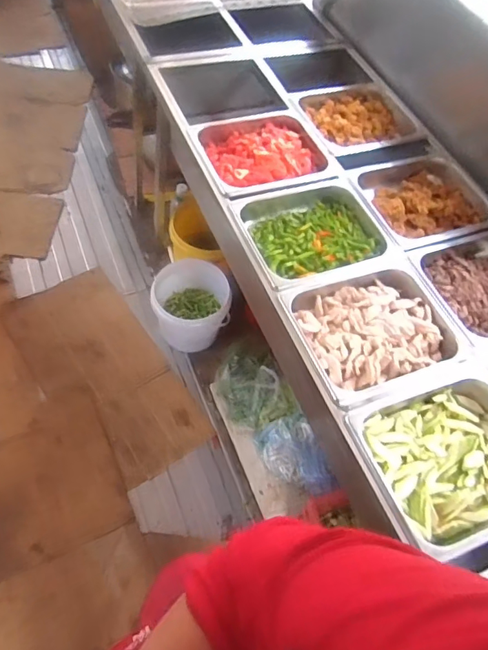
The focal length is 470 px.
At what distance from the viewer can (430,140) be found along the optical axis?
1371 mm

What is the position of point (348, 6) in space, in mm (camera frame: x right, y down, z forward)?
(343, -1068, 1645)

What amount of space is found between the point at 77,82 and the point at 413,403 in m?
2.40

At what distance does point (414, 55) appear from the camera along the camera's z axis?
1523mm

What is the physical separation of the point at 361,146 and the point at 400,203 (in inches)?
7.89

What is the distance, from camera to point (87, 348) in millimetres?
1616

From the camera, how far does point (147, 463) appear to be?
1.44 metres

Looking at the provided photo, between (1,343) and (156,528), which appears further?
(1,343)

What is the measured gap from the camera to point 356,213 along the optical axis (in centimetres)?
117.7

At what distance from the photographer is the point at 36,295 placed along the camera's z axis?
172.0 cm

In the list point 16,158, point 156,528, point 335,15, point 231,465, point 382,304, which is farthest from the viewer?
point 16,158

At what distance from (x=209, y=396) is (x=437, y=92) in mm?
1173

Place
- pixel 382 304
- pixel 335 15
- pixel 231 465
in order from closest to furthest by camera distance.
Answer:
pixel 382 304
pixel 231 465
pixel 335 15

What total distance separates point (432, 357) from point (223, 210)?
557mm

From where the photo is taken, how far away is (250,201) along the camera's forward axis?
111.2 cm

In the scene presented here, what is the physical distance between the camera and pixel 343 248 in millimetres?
1122

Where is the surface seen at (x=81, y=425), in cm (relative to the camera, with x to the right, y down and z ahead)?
(-52.1, 31.9, 145.5)

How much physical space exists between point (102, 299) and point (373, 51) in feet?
4.11

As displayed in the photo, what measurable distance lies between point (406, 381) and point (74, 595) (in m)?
1.01

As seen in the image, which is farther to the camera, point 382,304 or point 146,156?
point 146,156

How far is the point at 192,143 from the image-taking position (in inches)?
46.76

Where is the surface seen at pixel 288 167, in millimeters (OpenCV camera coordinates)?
(111, -406, 1244)

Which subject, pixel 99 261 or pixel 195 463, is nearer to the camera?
pixel 195 463
